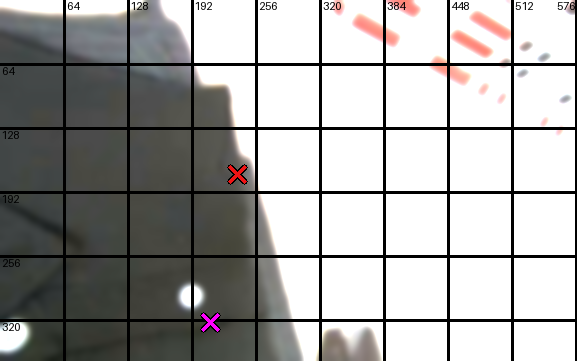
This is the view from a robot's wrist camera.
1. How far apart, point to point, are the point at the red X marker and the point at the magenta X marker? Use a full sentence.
The actual distance between the point at the red X marker and the point at the magenta X marker is close to 85 millimetres.
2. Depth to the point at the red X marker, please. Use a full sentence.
The distance from the camera to the point at the red X marker is 277 millimetres.
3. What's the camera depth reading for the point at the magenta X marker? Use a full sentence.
The picture puts the point at the magenta X marker at a depth of 237 millimetres.
